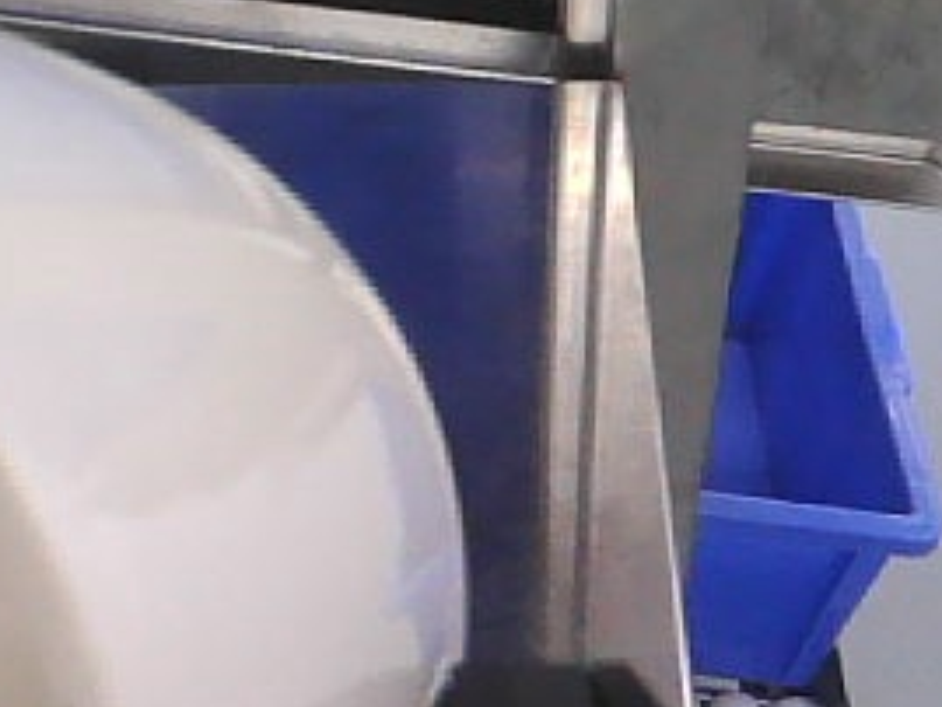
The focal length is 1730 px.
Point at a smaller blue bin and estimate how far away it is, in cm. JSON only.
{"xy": [782, 554], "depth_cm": 91.4}
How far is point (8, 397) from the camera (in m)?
0.079
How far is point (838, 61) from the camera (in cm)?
57.8
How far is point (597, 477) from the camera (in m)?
0.403
